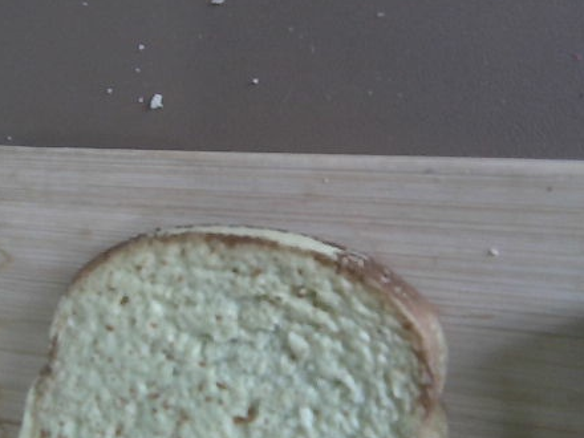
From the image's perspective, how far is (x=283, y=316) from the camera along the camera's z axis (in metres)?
0.151

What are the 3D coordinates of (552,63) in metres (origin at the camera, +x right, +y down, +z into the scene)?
(0.070, -0.042, 0.167)

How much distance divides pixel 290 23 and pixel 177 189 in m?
0.060

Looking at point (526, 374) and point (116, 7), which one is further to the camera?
point (116, 7)

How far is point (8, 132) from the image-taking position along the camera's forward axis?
0.209 m

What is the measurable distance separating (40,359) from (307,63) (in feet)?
0.402

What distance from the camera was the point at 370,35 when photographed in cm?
17.9

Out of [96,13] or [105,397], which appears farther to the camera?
[96,13]

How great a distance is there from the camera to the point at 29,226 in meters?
0.188

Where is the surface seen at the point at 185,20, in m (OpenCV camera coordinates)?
(-0.034, -0.063, 0.193)

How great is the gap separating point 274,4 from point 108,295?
0.099 meters

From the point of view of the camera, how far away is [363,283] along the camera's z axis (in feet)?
0.477

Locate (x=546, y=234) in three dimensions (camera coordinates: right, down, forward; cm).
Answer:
(6.2, 0.4, 15.2)

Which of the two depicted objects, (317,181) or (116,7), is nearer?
(317,181)

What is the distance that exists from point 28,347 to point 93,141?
69mm

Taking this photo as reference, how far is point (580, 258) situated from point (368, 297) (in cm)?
5.3

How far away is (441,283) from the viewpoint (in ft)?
0.522

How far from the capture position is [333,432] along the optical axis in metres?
0.149

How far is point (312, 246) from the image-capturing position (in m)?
0.151

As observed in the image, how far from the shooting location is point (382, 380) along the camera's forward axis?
0.476 ft
